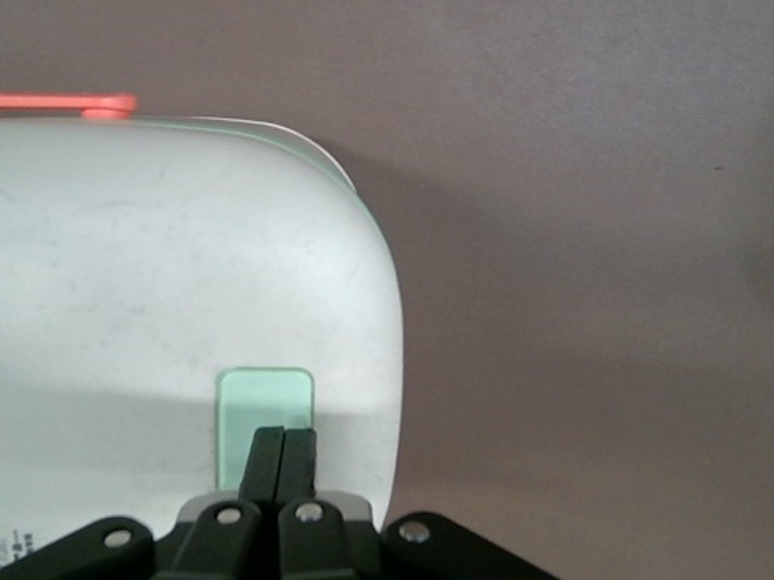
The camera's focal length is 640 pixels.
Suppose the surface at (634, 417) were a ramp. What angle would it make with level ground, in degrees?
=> 0°.
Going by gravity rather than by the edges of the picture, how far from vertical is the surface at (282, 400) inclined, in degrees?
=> 83°.
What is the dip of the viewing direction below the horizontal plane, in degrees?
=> 73°.
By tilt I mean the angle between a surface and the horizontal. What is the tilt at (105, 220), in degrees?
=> 15°.
